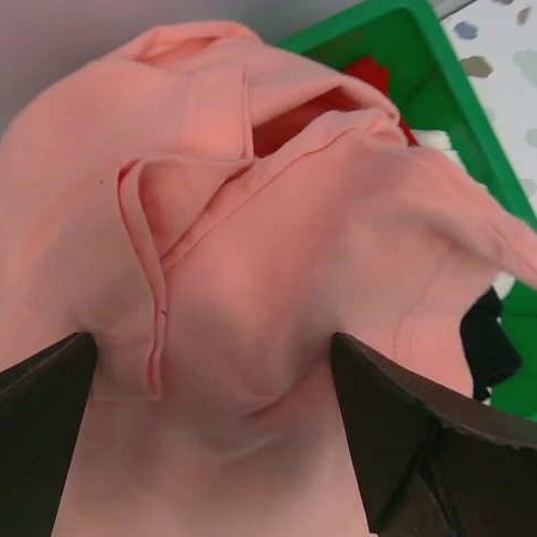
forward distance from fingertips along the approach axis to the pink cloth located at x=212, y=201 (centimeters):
2.9
